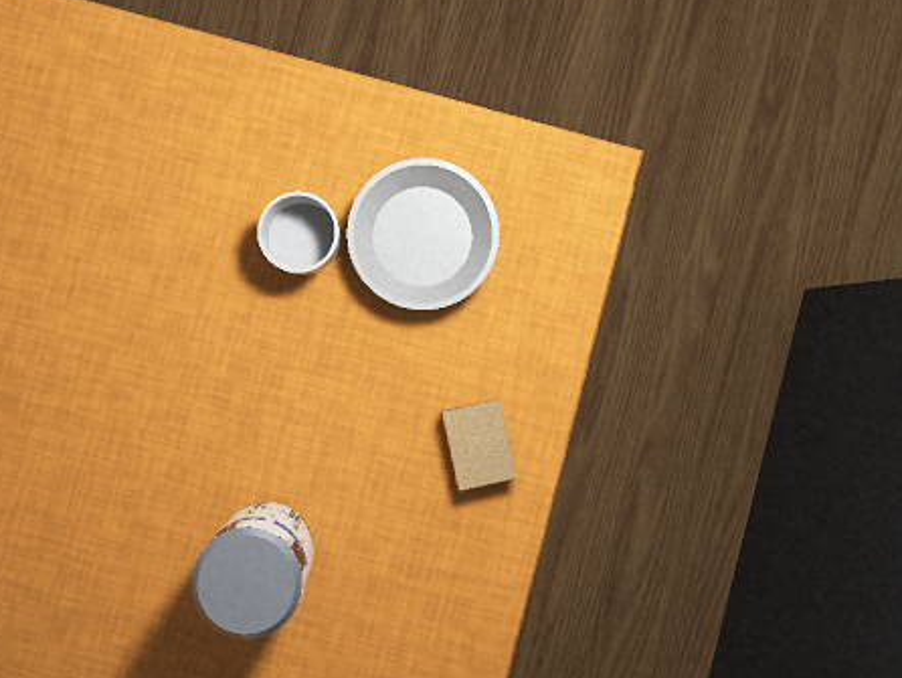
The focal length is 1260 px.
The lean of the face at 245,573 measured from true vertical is 90°.
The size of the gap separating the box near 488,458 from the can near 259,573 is 4.1 inches.
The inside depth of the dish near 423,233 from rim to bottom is 1.0 inches.
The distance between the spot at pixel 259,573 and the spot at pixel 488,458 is 7.2 inches.
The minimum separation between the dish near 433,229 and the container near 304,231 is 0.2 inches.
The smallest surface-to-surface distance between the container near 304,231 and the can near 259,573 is 6.2 inches.
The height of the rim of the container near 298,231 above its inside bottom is 1.7 inches.
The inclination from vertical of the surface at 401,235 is 90°.
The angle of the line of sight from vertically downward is 3°.
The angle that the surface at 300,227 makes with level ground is 0°.
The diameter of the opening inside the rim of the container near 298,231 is 1.9 inches.
